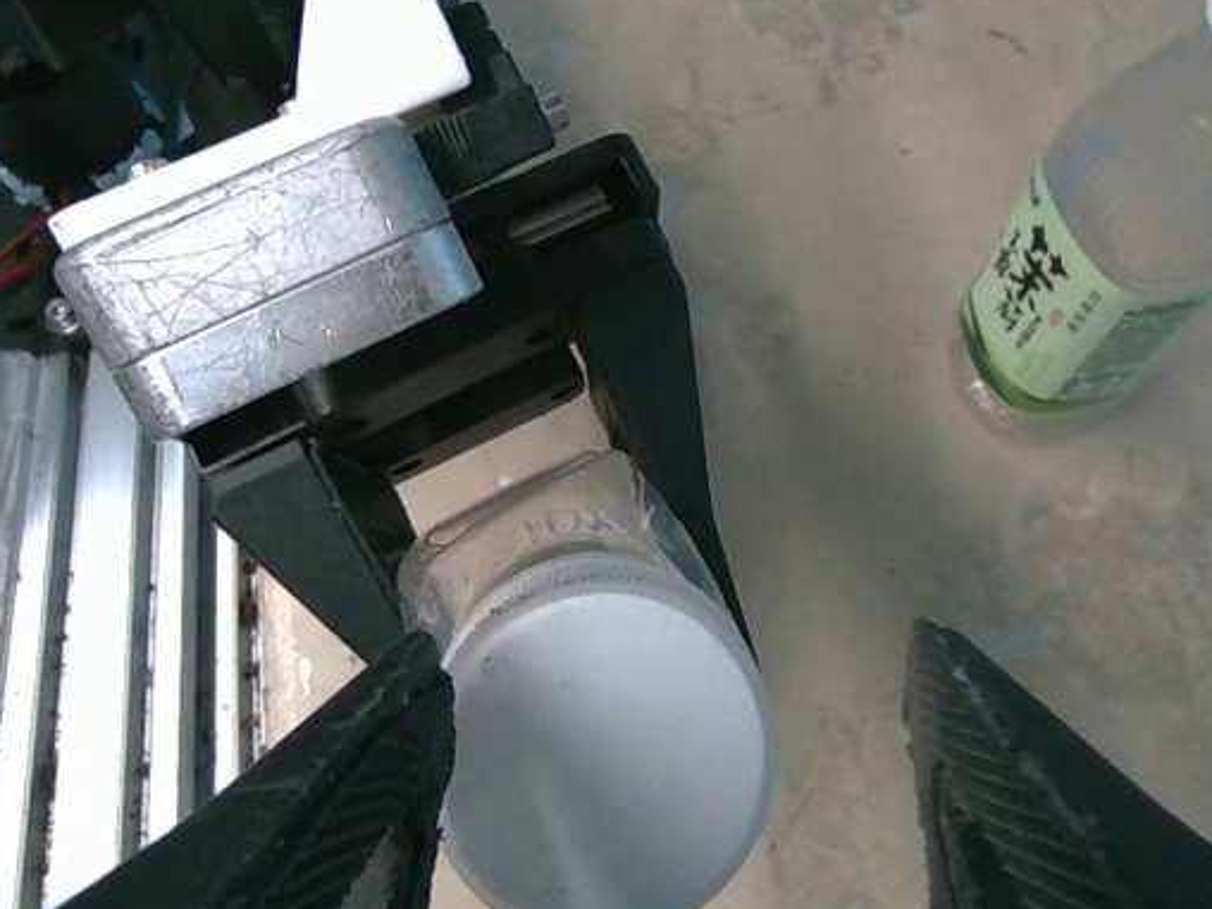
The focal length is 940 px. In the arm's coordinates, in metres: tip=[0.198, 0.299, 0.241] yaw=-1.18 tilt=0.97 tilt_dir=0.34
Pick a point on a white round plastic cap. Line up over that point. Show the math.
White round plastic cap: at (609, 790)
Spot straight below the gripper: (677, 690)
Error right in the image ≈ -0.007 m
Error up in the image ≈ -0.010 m
Image right, in the arm's axes = (cos(yaw), sin(yaw)) = (cos(-1.18), sin(-1.18)) = (0.381, -0.925)
Image up, in the arm's axes = (-sin(yaw), cos(yaw)) = (0.925, 0.381)
Move = error right × image right + error up × image up = -0.007 × (0.381, -0.925) + (-0.010) × (0.925, 0.381) = (-0.012, 0.003) m
New position = tip + move = (0.198, 0.299) + (-0.012, 0.003) = (0.186, 0.302) m
Length of the move = √((-0.012)² + 0.003²) = 0.012 m
Lined up already (within 0.02 m)? 0.012 < 0.02, so yes
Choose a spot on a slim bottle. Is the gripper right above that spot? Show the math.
Slim bottle: at (1182, 175)
Spot straight below the gripper: (677, 690)
Error right in the image ≈ 0.132 m
Error up in the image ≈ 0.135 m
Image right, in the arm's axes = (cos(yaw), sin(yaw)) = (cos(-1.18), sin(-1.18)) = (0.381, -0.925)
Image up, in the arm's axes = (-sin(yaw), cos(yaw)) = (0.925, 0.381)
Move = error right × image right + error up × image up = 0.132 × (0.381, -0.925) + 0.135 × (0.925, 0.381) = (0.175, -0.071) m
New position = tip + move = (0.198, 0.299) + (0.175, -0.071) = (0.373, 0.228) m
Length of the move = √(0.175² + (-0.071)²) = 0.189 m
Lined up (within 0.02 m)? 0.189 ≥ 0.02, so no
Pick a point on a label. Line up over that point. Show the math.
Label: at (1060, 337)
Spot straight below the gripper: (677, 690)
Error right in the image ≈ 0.130 m
Error up in the image ≈ 0.128 m
Image right, in the arm's axes = (cos(yaw), sin(yaw)) = (cos(-1.18), sin(-1.18)) = (0.381, -0.925)
Image up, in the arm's axes = (-sin(yaw), cos(yaw)) = (0.925, 0.381)
Move = error right × image right + error up × image up = 0.130 × (0.381, -0.925) + 0.128 × (0.925, 0.381) = (0.168, -0.071) m
New position = tip + move = (0.198, 0.299) + (0.168, -0.071) = (0.366, 0.228) m
Length of the move = √(0.168² + (-0.071)²) = 0.182 m
Lined up already (within 0.02 m)? 0.182 ≥ 0.02, so no
